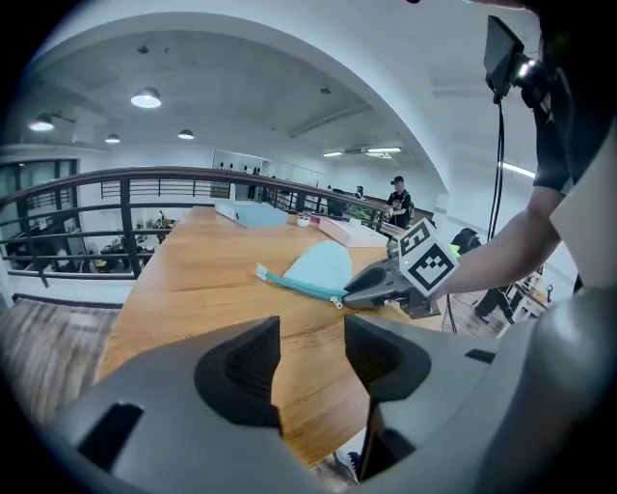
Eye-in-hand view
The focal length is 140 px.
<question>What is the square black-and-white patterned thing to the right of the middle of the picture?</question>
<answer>It is a printed marker tag fixed to a gripper.</answer>
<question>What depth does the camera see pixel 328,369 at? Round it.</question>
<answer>15 cm</answer>
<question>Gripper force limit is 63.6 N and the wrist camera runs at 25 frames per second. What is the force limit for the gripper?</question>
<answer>63.6 N</answer>
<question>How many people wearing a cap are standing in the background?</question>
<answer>One</answer>
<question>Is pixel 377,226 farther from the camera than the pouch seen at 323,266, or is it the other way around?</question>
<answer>Pixel 377,226</answer>
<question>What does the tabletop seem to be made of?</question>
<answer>It seems to be made of wood.</answer>
